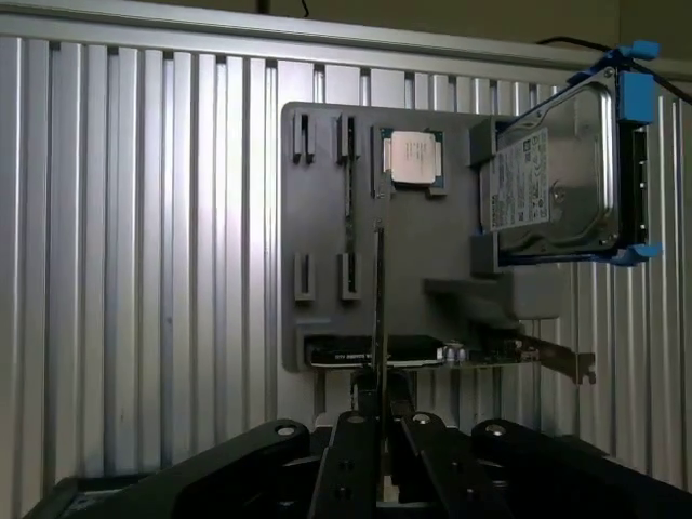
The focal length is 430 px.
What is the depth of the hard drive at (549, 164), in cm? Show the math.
Actual size ≈ 9.8 cm
Endpoints: (547, 101), (552, 255)
Apparent size = sqrt((552 - 547)^2 + (255 - 101)^2) = 154 px
Distance = focal length * actual size / apparent size = 430 * 9.8 / 154 = 27.4 cm
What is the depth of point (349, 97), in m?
0.355
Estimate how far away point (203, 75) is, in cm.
33.5
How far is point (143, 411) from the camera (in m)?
0.323
